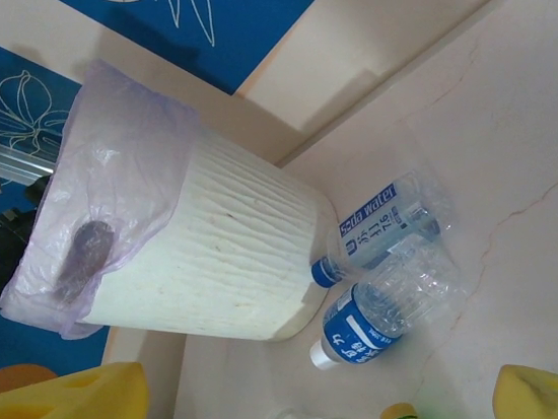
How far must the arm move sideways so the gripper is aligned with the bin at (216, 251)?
4 inches to the left

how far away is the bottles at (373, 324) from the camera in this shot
13 inches

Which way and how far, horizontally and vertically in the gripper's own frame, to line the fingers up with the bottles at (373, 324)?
2 inches to the right, 6 inches down

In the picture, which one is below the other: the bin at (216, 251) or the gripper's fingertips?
the gripper's fingertips

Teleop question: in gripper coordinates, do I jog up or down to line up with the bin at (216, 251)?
down

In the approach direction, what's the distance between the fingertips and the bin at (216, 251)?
10 inches

